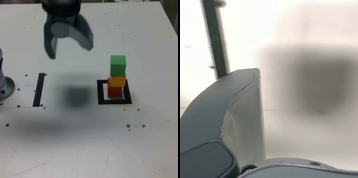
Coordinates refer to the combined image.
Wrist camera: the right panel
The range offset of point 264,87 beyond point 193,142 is 8.4 inches.
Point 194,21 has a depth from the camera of 9.9 inches.
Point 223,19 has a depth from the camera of 9.7 inches.
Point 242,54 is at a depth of 10.5 inches.
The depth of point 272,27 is 9.7 inches.
